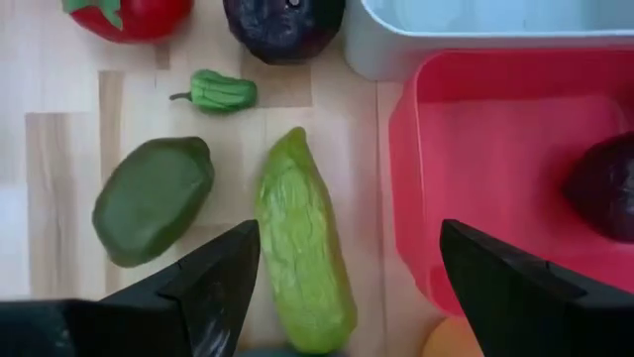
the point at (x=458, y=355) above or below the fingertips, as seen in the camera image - below
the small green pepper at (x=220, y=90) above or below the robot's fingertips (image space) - above
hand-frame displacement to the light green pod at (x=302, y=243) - left 0.021 m / down 0.033 m / forward 0.049 m
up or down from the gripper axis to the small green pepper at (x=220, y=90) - up
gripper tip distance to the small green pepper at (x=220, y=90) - 0.126 m
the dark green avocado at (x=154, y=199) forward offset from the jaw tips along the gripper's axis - 0.050 m
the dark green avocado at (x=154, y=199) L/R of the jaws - left
